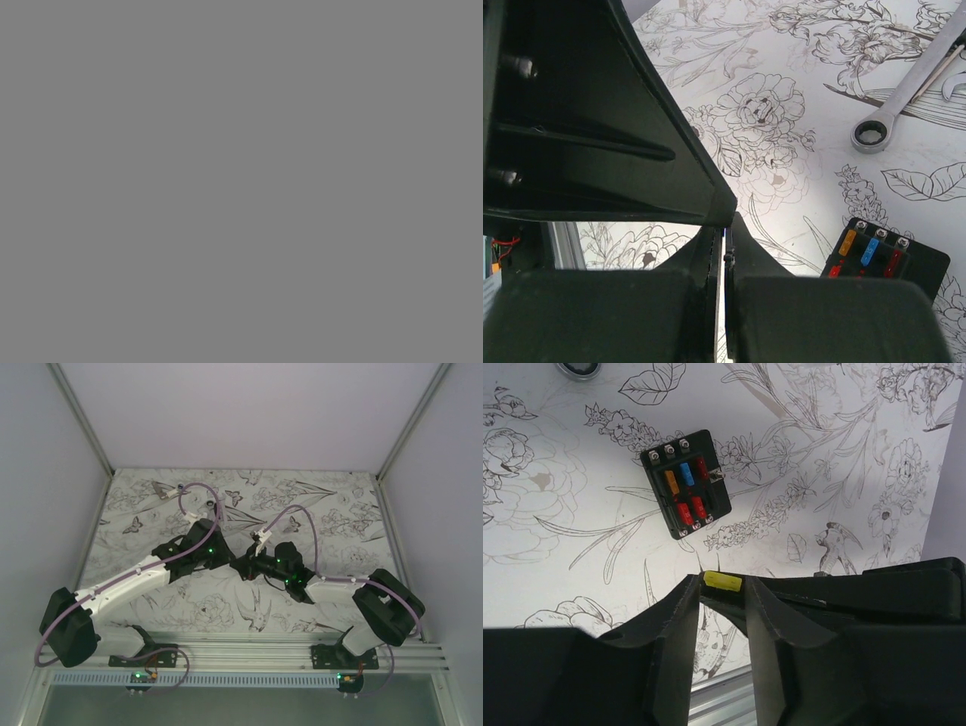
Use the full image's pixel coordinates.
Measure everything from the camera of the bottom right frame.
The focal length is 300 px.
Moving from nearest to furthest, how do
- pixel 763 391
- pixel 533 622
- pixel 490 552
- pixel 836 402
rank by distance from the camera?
pixel 490 552 < pixel 533 622 < pixel 763 391 < pixel 836 402

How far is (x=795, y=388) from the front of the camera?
1.066ft

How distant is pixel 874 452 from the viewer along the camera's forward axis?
0.43 m

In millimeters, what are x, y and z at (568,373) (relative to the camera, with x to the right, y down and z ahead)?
(-108, -119, 203)

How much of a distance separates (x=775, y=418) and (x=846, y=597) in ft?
0.79

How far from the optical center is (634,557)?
0.884 feet

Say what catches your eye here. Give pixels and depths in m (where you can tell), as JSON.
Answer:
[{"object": "yellow fuse", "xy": [722, 582], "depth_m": 0.150}, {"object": "fuse box", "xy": [685, 484], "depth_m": 0.256}, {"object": "metal ring", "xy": [577, 367]}]

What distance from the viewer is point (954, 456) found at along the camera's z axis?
56.2cm

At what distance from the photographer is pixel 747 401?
29.6cm

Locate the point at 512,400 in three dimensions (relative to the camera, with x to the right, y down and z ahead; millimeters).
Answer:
(-143, -98, 197)

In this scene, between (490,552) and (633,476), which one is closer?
(490,552)

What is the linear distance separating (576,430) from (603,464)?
3.0 centimetres

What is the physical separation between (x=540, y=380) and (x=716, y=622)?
10.72 inches

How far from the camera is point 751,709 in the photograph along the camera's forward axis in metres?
0.41

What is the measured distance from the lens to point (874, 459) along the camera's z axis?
1.430 ft

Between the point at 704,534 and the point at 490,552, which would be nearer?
the point at 490,552

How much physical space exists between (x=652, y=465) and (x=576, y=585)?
11.9 centimetres

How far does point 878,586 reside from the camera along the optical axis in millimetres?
141
